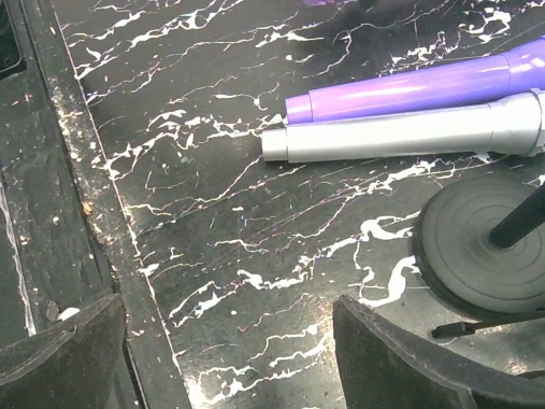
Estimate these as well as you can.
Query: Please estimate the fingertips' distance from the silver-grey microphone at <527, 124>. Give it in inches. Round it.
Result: My estimate: 11 in.
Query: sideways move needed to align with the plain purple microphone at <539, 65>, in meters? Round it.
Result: For the plain purple microphone at <539, 65>: 0.23 m to the right.
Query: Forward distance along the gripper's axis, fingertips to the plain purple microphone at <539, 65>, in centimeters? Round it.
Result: 23 cm or so.
